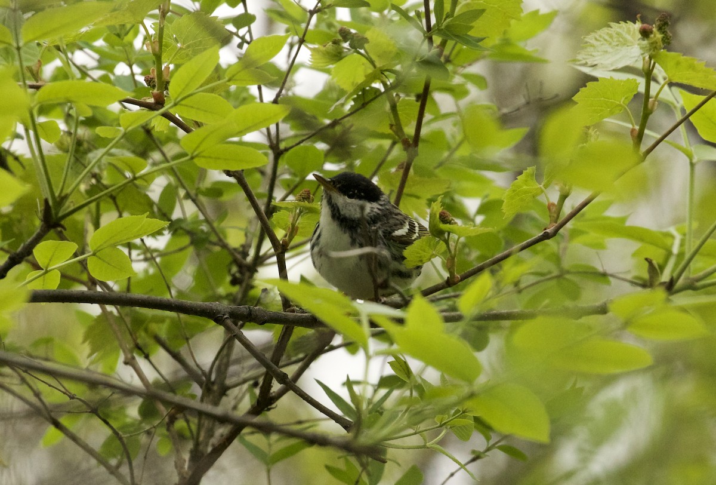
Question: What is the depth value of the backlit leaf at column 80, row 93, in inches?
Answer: Roughly 16.8 inches

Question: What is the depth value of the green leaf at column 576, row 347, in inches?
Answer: Roughly 14.8 inches

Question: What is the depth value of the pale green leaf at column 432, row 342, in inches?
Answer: Roughly 14.7 inches

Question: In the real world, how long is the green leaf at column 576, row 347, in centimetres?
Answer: Roughly 5.1 centimetres

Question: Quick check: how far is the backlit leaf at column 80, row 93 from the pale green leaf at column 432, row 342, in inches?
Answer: Roughly 7.1 inches

